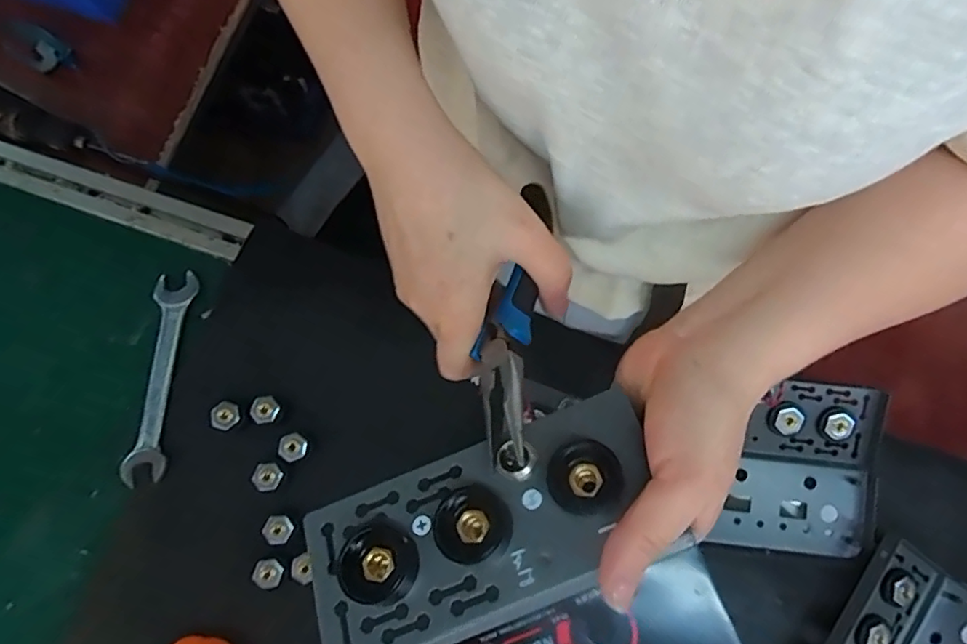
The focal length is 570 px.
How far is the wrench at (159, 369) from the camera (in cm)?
52.3
